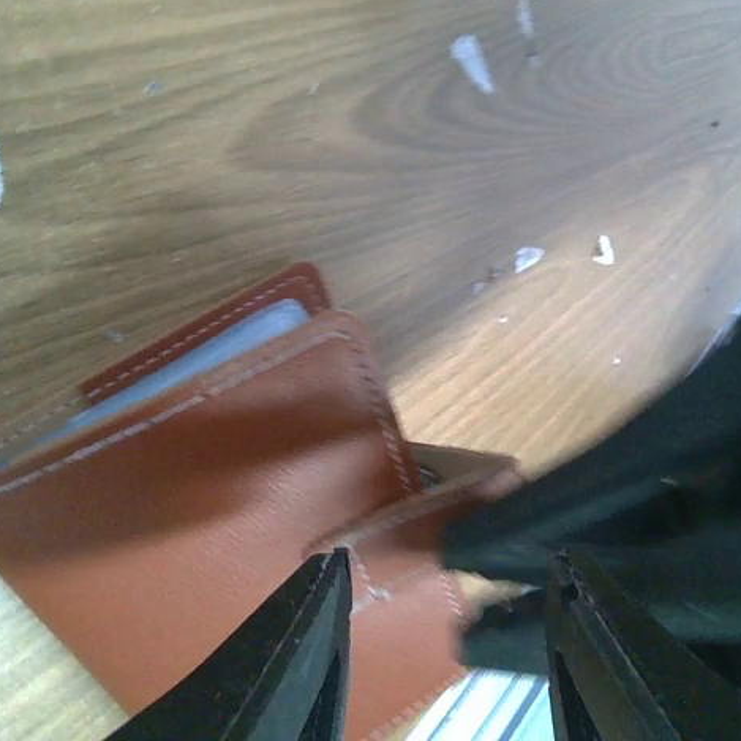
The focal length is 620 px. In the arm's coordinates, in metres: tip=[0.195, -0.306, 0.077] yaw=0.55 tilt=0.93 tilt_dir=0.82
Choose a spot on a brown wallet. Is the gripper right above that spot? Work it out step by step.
Brown wallet: at (141, 515)
Spot straight below the gripper: (305, 529)
Offset right in the picture ≈ -0.024 m
Offset up in the picture ≈ 0.009 m
Picture right, in the arm's axes = (cos(yaw), sin(yaw)) = (cos(0.55), sin(0.55)) = (0.853, 0.523)
Picture up, in the arm's axes = (-sin(yaw), cos(yaw)) = (-0.523, 0.853)
Move = offset right * picture right + offset up * picture up = -0.024 * (0.853, 0.523) + 0.009 * (-0.523, 0.853) = (-0.025, -0.005) m
Target = tip + move = (0.195, -0.306) + (-0.025, -0.005) = (0.170, -0.311) m
Length of the move = sqrt((-0.025)^2 + (-0.005)^2) = 0.025 m
Lined up (within 0.02 m)? 0.025 >= 0.02, so no
